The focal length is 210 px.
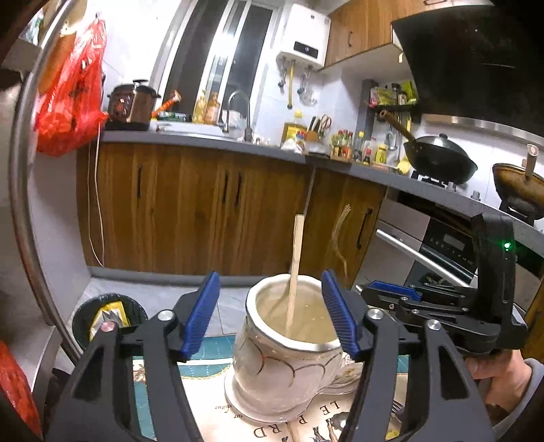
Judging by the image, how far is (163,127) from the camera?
3.614 ft

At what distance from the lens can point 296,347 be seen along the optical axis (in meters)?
0.108

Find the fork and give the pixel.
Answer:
(342, 215)

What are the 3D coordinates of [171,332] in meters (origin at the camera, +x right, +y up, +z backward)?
(-0.039, -0.044, -0.069)

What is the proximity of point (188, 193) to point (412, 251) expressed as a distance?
2.922 ft

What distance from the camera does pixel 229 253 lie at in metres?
1.072

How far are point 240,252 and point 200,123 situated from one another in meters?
0.934

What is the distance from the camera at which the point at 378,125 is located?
123.8 centimetres

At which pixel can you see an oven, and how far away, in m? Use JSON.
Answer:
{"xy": [442, 245], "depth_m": 0.411}

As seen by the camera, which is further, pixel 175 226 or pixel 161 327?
pixel 175 226

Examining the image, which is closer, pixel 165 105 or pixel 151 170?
pixel 151 170

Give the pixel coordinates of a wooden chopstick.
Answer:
(295,269)

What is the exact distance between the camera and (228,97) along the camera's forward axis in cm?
138.8

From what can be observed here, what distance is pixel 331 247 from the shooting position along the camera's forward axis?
0.887 meters

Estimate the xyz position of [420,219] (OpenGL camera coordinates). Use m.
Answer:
(0.431, 0.009, -0.486)

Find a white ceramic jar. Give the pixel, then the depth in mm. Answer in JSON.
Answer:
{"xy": [279, 367], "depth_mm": 116}

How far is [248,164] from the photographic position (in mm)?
936

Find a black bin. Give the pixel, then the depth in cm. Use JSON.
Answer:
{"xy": [109, 316], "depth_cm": 46.6}

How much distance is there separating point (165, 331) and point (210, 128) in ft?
4.793

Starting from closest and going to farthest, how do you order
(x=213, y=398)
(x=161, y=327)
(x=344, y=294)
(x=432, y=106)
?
(x=161, y=327) → (x=344, y=294) → (x=213, y=398) → (x=432, y=106)

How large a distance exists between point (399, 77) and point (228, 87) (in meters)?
1.256

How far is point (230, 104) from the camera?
138.4 cm
